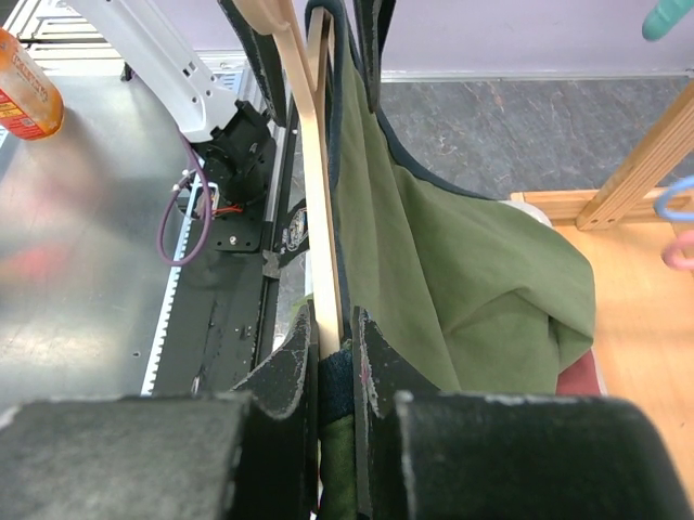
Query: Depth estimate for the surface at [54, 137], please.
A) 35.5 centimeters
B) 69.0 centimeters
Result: B
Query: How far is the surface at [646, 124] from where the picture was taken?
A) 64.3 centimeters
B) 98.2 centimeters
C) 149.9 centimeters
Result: A
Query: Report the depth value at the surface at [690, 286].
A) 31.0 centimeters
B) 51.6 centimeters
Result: B
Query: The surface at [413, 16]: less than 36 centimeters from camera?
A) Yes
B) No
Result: B
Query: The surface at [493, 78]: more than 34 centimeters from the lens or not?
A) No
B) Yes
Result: B
